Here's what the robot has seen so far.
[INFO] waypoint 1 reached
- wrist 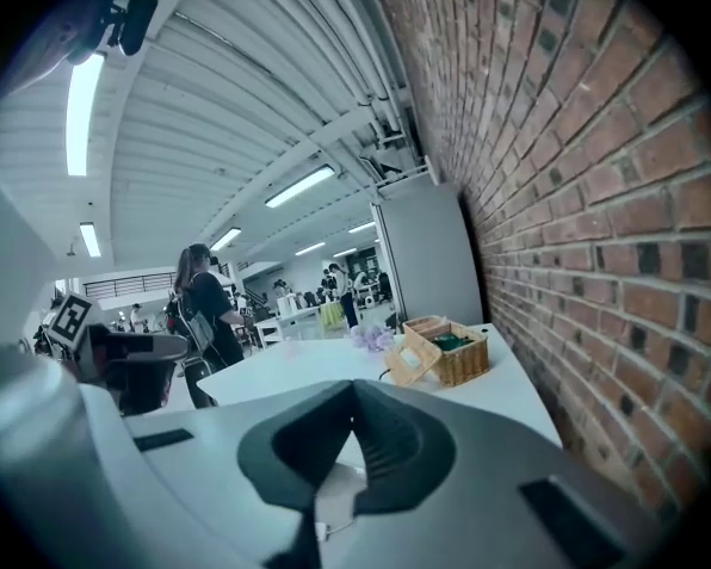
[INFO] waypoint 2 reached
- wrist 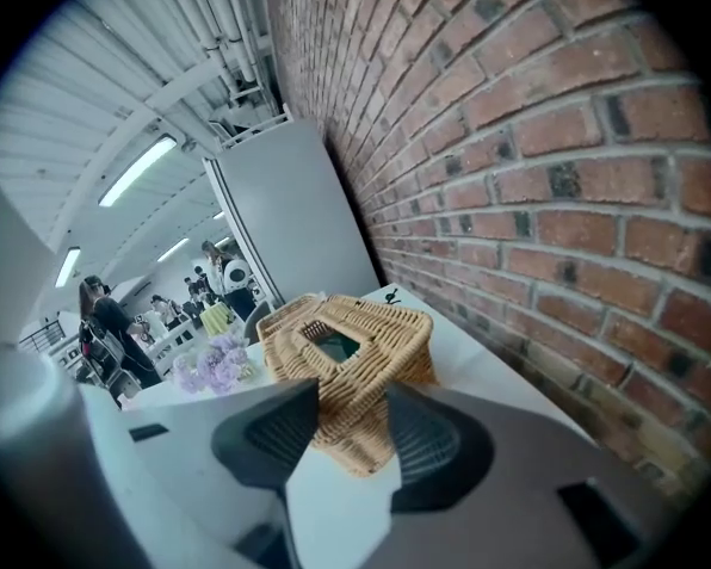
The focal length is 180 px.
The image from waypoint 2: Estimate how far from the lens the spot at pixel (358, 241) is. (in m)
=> It's roughly 0.86 m from the lens.
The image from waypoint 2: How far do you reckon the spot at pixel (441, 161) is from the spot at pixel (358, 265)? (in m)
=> Straight line: 0.63 m.
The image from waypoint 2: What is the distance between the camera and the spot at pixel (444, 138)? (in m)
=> The depth is 0.26 m.
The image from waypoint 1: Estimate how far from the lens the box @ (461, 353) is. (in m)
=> The box @ (461, 353) sits about 0.35 m away.
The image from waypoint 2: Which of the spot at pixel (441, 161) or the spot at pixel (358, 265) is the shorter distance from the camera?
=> Should be the spot at pixel (441, 161).
